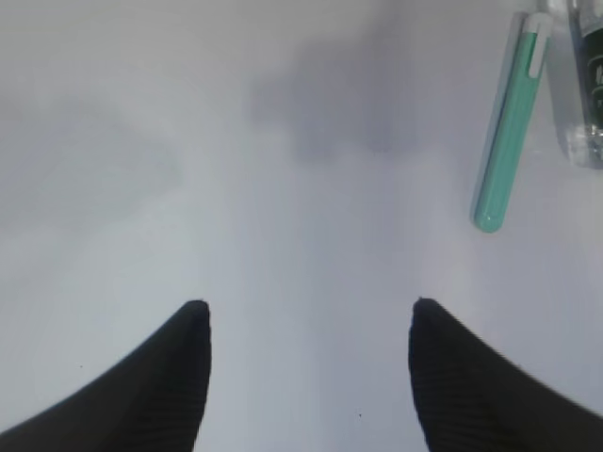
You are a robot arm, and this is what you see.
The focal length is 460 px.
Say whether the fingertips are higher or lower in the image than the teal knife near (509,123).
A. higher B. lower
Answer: B.
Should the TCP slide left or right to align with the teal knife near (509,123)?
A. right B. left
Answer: A.
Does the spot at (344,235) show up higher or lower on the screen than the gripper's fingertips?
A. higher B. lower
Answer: A.
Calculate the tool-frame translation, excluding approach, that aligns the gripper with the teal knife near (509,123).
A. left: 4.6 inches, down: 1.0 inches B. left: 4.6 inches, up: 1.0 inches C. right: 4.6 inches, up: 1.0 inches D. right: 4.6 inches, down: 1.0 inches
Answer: C.
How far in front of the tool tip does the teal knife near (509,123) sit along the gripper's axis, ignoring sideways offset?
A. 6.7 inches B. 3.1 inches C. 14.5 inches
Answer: A.
